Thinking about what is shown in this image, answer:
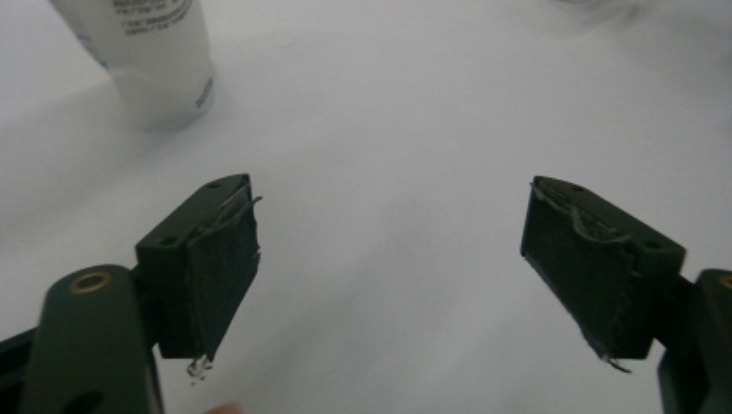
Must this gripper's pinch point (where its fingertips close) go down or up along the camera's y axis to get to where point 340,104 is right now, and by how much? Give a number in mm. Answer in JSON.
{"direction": "up", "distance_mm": 56}

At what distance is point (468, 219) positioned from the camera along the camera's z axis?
0.18m

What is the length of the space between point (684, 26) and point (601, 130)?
0.18 m

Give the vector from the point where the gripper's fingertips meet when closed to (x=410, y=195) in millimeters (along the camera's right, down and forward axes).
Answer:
(17, -1, 80)

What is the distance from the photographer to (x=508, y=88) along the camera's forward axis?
0.809 feet

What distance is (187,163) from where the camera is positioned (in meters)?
0.18

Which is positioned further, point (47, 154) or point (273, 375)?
point (47, 154)

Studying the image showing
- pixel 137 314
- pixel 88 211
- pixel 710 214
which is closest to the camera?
pixel 137 314

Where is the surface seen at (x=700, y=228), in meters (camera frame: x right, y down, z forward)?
(0.177, 0.011, 0.198)

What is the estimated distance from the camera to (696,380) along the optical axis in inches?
2.43

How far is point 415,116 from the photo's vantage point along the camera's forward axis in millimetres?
222

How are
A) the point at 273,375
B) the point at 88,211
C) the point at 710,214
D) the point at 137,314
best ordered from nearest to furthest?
the point at 137,314, the point at 273,375, the point at 88,211, the point at 710,214

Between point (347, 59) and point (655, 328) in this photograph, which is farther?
point (347, 59)

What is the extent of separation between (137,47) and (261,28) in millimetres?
113

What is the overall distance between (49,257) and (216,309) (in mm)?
117

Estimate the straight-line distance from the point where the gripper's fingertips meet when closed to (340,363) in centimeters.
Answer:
7.2

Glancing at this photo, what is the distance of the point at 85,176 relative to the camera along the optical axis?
173 millimetres

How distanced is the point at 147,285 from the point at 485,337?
0.415ft

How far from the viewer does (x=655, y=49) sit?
0.966 ft

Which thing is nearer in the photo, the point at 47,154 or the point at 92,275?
the point at 92,275

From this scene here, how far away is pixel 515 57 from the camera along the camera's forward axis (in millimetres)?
268

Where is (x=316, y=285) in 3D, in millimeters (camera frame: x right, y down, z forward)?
(-20, 33, 156)

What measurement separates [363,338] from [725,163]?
0.25 m

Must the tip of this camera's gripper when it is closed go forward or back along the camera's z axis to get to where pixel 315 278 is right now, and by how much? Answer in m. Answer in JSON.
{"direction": "forward", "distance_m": 0.050}

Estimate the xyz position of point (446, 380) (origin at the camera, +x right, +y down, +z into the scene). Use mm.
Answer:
(30, 65, 140)

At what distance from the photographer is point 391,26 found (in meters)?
0.27

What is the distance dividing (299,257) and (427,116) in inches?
4.61
